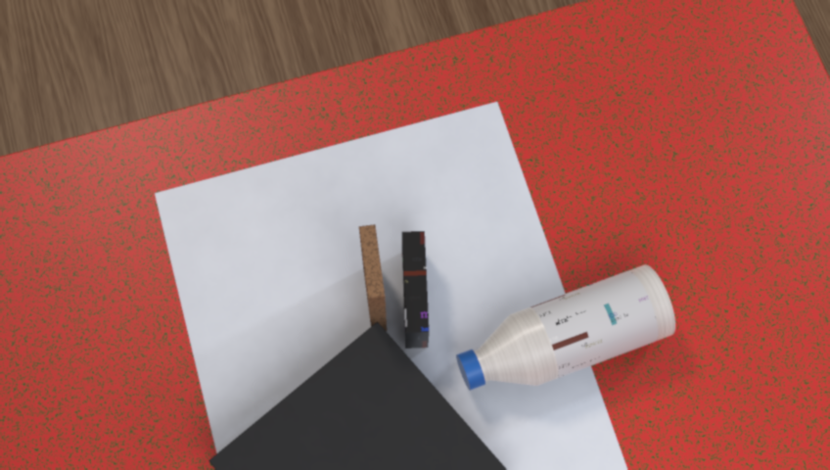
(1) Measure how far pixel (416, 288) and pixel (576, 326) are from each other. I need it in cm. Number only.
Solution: 13
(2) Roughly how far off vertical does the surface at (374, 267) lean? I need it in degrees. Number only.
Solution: 89
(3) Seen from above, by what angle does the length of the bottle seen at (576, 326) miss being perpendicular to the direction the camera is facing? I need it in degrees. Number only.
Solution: 21
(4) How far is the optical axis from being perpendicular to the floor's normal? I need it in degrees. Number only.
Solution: 70
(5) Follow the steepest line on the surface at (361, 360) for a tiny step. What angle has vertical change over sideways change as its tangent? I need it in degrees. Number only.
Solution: 0
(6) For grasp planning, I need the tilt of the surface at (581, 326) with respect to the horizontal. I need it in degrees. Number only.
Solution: 9
